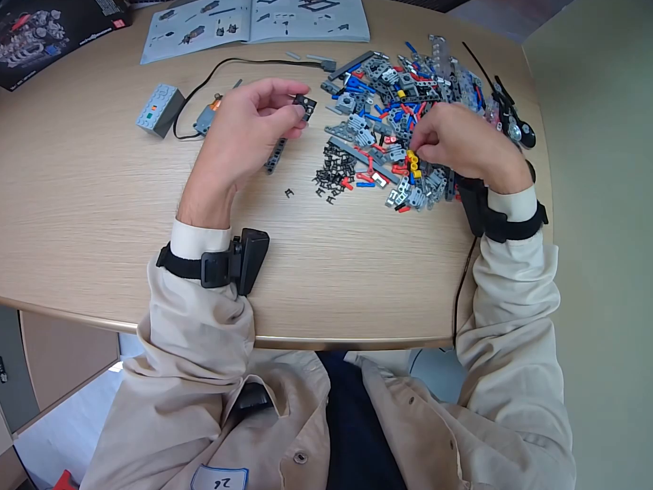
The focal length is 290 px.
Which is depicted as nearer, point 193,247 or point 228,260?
point 193,247

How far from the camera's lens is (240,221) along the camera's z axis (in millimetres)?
341

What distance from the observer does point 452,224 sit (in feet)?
1.22

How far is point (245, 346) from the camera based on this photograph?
0.33 m

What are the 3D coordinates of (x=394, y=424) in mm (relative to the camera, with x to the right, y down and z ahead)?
(73, 180, 248)

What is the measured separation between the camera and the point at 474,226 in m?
0.33

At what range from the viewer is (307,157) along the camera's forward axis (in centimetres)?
34.9

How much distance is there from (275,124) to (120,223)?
0.842 feet

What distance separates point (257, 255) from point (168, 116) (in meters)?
0.23

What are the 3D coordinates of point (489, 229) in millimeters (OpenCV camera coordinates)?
(179, -19, 284)

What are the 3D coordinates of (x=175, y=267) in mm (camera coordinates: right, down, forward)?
(-139, 19, 243)

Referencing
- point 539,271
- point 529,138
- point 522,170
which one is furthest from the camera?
point 529,138

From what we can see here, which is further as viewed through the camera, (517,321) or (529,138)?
(529,138)

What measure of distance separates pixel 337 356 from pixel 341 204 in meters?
0.29

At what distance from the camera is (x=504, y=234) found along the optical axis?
0.860 feet

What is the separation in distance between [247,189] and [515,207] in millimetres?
297

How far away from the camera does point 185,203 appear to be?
8.94 inches

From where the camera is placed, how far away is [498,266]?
27.6 centimetres

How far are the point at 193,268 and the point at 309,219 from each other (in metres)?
0.15

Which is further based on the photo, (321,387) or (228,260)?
(321,387)

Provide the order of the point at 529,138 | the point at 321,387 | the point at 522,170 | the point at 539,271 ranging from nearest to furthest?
1. the point at 522,170
2. the point at 539,271
3. the point at 321,387
4. the point at 529,138

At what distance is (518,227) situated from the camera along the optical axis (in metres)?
0.24

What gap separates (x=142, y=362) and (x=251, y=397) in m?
0.13
